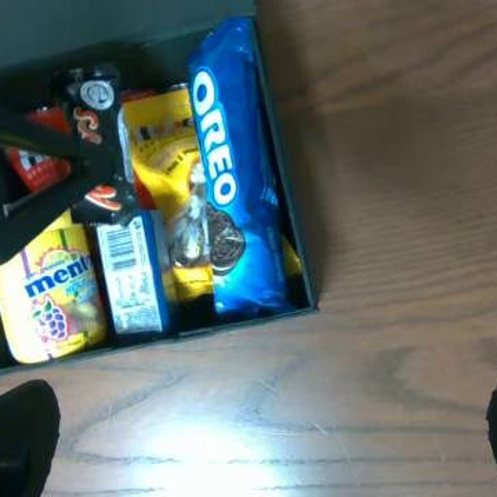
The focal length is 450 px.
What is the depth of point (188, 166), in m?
0.288
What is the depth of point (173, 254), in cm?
28.2
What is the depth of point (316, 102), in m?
0.338
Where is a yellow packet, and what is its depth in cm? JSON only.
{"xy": [44, 282], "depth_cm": 24.6}
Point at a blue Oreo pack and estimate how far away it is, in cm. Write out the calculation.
Position in the image: (225, 101)
Endpoints: (206, 171), (268, 164)
Size in pixels = √((268 − 206)² + (171 − 164)²) = 62 px
Real size ≈ 3.5 cm
Depth = focal length × real size / size in pixels = 450 × 3.5 / 62 = 25.4 cm
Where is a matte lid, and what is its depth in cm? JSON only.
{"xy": [20, 32], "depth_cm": 28.4}
